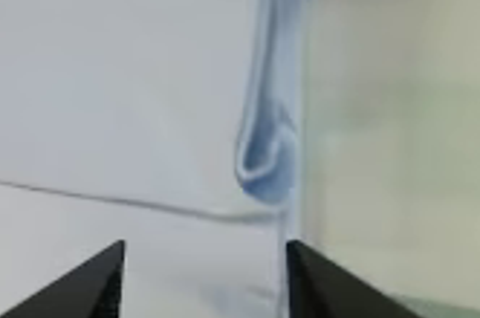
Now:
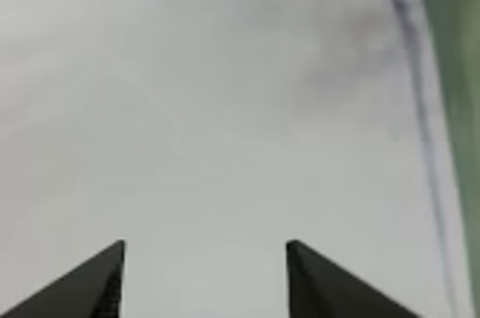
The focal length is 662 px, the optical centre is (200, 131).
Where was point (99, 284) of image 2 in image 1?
on the gripper
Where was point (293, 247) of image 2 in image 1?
on the gripper
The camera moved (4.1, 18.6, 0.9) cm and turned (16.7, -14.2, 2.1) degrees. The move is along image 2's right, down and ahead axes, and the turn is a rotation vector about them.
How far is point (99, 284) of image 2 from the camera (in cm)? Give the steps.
Same point in image 1: it moves with the camera, so can't triangulate
Estimated depth ~ 15.9 cm
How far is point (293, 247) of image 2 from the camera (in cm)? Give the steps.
Same point in image 1: it moves with the camera, so can't triangulate
Estimated depth ~ 19.0 cm
